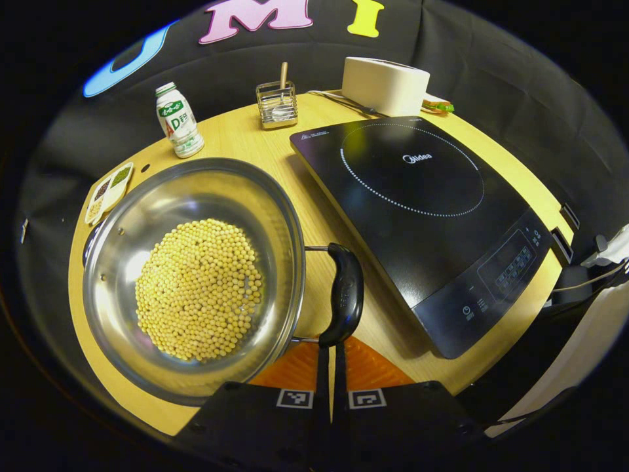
Which is farther out, the spot at pixel 393,109 or the spot at pixel 485,317?
the spot at pixel 393,109
How far is the spot at pixel 322,305 from me, looking through this camera? (in centimetres) A rough figure will do. Write numbers in words.
twenty centimetres
Compute the norm of the vector from the spot at pixel 211,227 to the spot at pixel 485,317. (in centimetres) A rough figure will do. Write numbers in words.
thirty-two centimetres
Is the spot at pixel 249,263 nearer than 50 centimetres to the camera or not? (Y/N)
Y
Straight-line distance, the spot at pixel 317,138 to the spot at pixel 322,305? (in centimetres) A rough figure will do. Write numbers in words.
twenty-four centimetres
Give me the depth of the spot at pixel 326,164. (in centimetres) A rough figure will do. Write numbers in words.
twenty-three centimetres
